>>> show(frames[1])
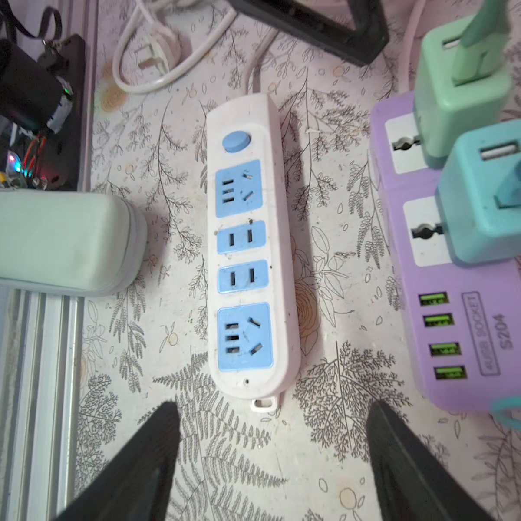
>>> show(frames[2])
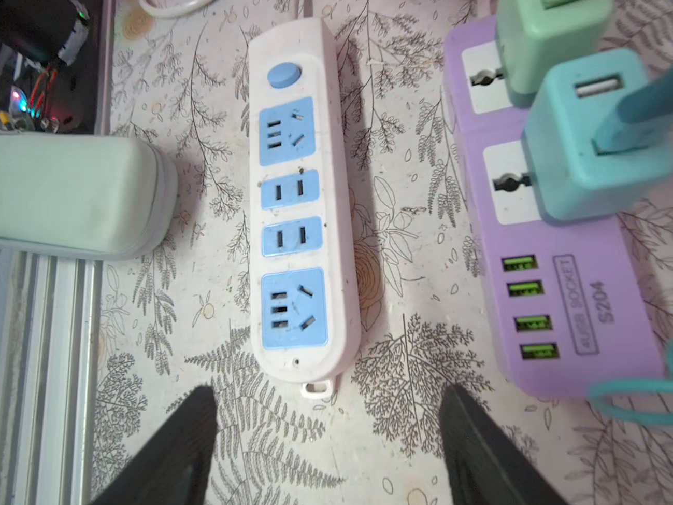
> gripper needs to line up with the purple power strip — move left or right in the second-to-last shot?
right
